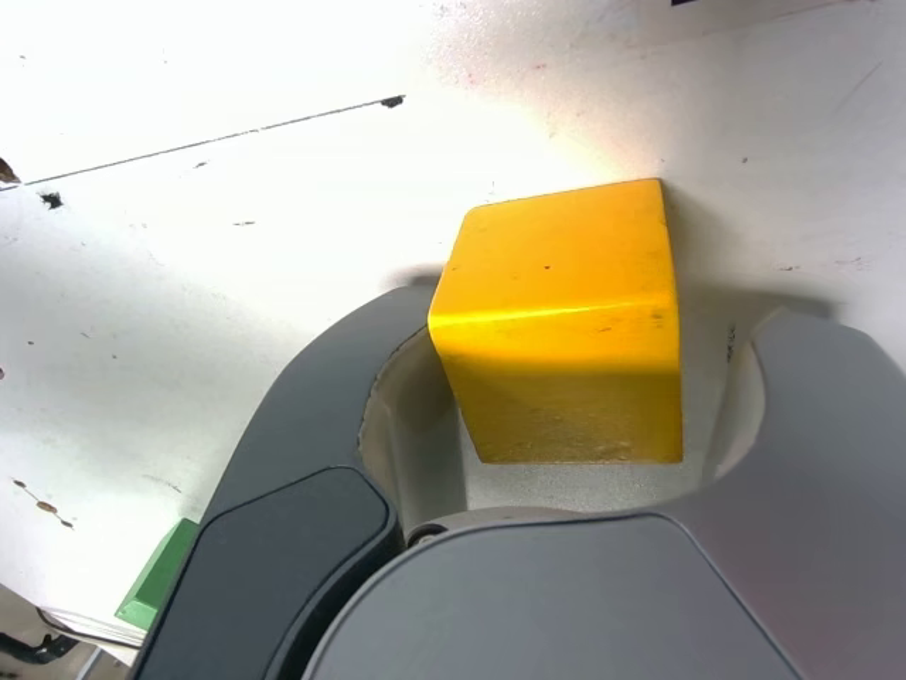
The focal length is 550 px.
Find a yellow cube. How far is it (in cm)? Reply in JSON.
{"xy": [555, 319], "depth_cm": 8.7}
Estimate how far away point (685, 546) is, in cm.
5.7
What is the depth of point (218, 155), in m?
0.13
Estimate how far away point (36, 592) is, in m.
0.41
